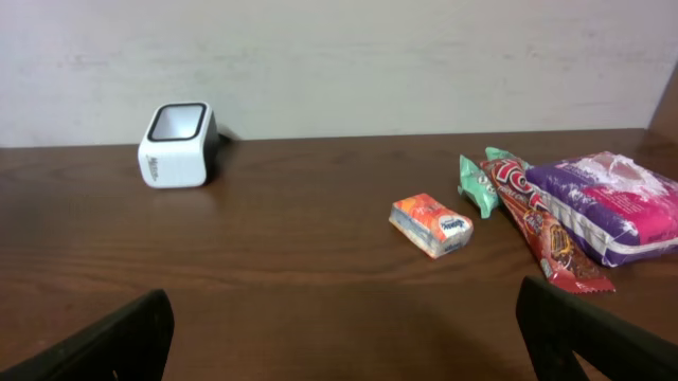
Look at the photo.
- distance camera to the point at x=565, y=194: 355mm
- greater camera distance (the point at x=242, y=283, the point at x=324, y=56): the point at x=324, y=56
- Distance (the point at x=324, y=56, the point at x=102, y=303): 441mm
